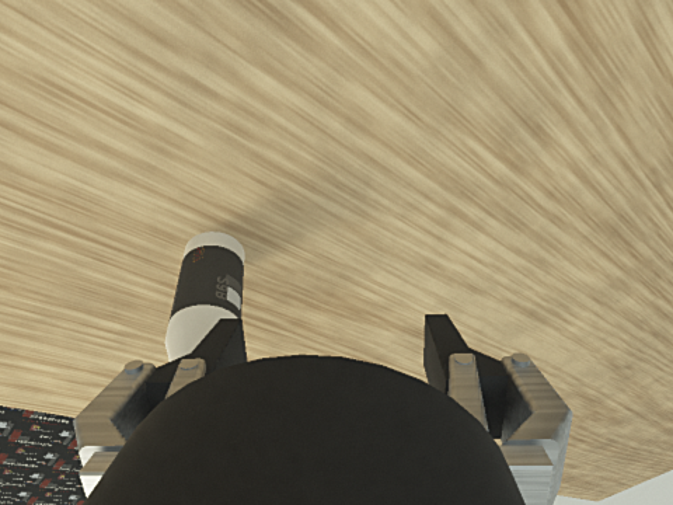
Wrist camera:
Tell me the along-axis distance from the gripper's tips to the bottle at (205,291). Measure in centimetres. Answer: 10.0 centimetres
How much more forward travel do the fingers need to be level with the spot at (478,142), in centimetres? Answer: 16.2 centimetres
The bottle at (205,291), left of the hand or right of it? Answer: Left
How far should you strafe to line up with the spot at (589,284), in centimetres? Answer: Right 24.0 centimetres
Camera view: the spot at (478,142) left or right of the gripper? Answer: Right
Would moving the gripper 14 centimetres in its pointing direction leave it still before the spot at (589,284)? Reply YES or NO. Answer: YES
